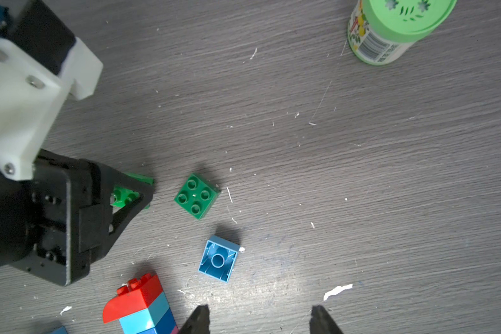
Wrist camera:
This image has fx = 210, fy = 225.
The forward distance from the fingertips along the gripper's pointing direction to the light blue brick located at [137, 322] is 7.1 cm.
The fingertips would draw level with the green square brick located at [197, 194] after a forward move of 12.5 cm.
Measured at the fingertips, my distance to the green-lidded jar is 20.7 cm.
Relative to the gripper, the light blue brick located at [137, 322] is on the left.
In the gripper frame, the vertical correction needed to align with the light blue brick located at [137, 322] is 11.1 cm down.
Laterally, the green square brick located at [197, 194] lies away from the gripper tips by 6.8 cm to the left.
